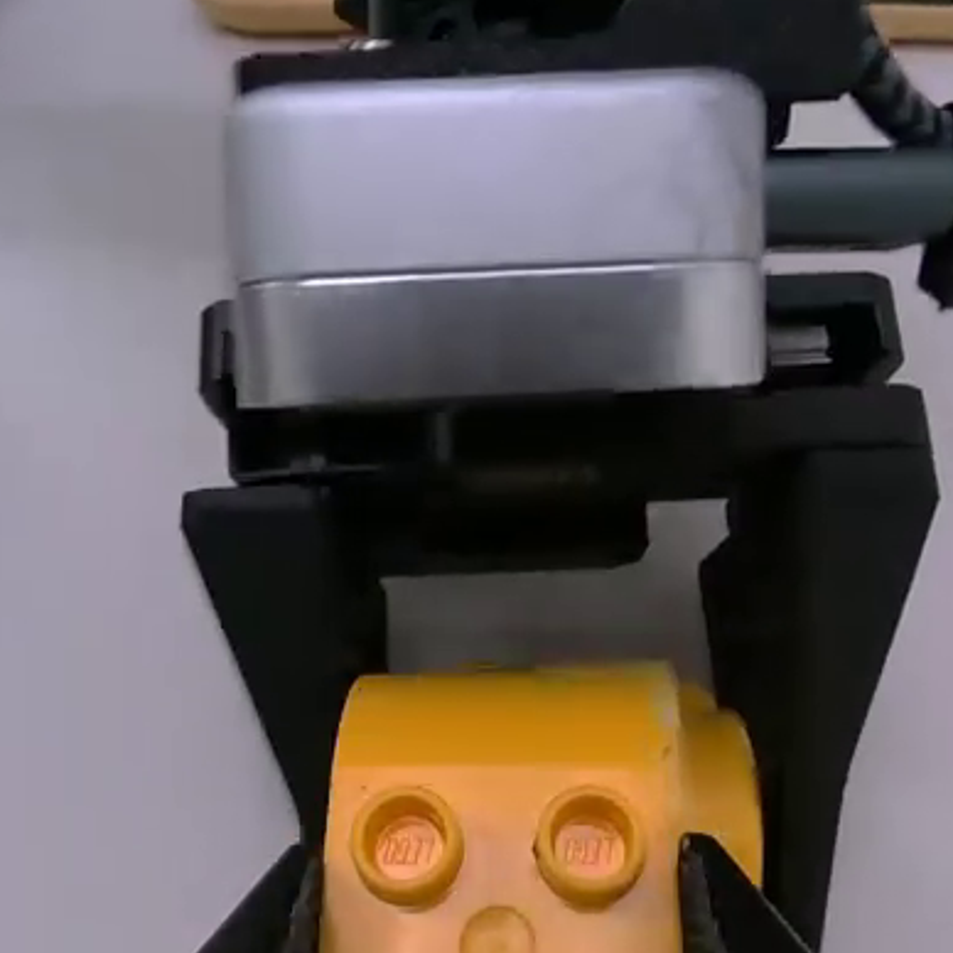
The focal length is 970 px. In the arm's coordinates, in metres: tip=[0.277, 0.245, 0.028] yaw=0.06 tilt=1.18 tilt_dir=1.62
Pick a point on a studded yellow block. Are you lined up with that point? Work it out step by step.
Studded yellow block: pixel (502, 944)
Going straight down, the gripper lands at: (506, 895)
Error right in the picture ≈ 0.000 m
Error up in the picture ≈ -0.007 m
Picture right, in the arm's axes = (cos(yaw), sin(yaw)) = (cos(0.06), sin(0.06)) = (0.998, 0.060)
Picture up, in the arm's axes = (-sin(yaw), cos(yaw)) = (-0.060, 0.998)
Move = error right × picture right + error up × picture up = 0.000 × (0.998, 0.060) + (-0.007) × (-0.060, 0.998) = (0.000, -0.007) m
Goal = tip + move = (0.277, 0.245) + (0.000, -0.007) = (0.277, 0.238) m
Length of the move = √(0.000² + (-0.007)²) = 0.007 m
Lined up (within 0.02 m)? 0.007 < 0.02, so yes
